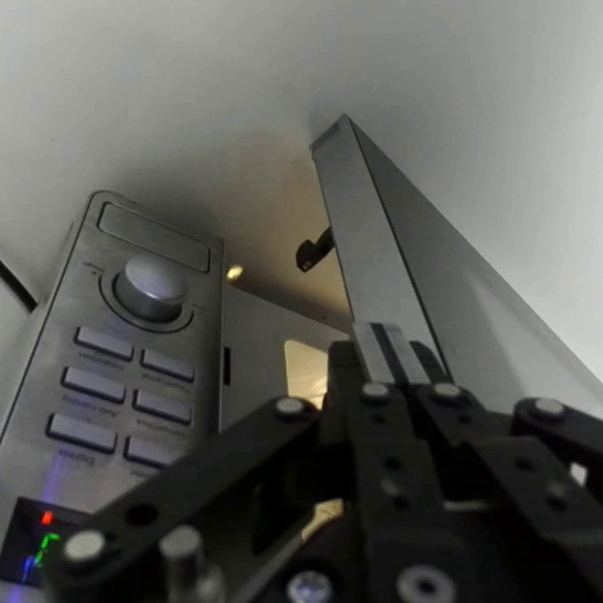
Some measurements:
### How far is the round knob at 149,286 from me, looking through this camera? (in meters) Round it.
About 0.26 m.

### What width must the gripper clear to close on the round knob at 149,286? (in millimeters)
It measures about 30 mm.

